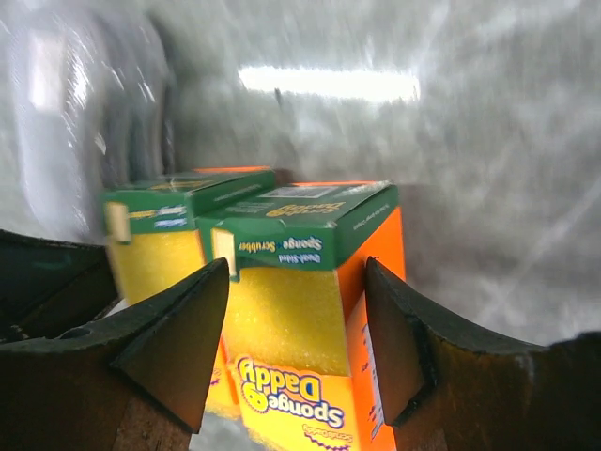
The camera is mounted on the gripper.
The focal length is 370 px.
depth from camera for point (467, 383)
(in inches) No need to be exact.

2 in.

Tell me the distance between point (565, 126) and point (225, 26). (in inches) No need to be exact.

8 in.

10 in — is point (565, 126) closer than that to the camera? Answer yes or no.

Yes.

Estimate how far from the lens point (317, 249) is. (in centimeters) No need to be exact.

13 cm.

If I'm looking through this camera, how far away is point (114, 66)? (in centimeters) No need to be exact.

20 cm.

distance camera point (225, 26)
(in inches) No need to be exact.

9 in.

